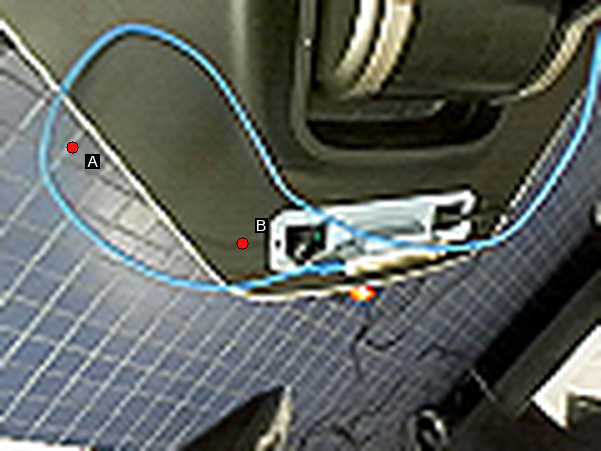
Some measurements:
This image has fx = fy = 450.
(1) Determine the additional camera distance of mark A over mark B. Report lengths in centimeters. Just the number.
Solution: 23.3
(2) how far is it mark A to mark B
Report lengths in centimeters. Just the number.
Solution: 35.2
